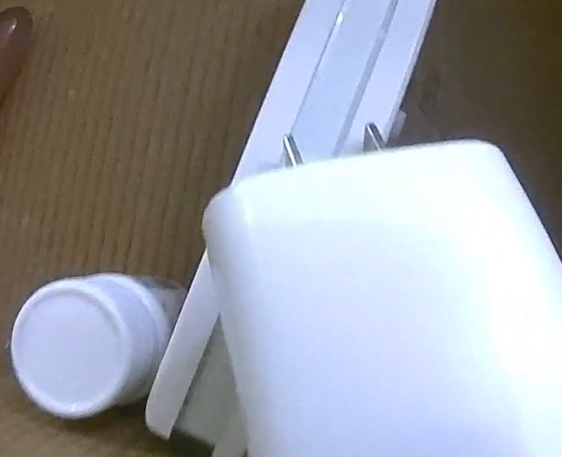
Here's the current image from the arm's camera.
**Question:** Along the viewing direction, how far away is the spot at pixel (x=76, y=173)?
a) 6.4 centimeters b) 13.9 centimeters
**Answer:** b)

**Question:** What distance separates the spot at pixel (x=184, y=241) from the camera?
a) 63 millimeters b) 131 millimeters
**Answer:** b)

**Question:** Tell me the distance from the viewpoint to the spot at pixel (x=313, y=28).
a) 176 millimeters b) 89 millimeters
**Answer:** b)

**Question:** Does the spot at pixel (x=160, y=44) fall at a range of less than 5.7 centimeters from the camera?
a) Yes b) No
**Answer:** b)

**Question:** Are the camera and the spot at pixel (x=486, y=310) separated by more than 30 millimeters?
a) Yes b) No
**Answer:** a)

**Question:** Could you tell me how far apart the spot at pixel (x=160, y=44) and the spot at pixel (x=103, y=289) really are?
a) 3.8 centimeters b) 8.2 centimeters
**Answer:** b)

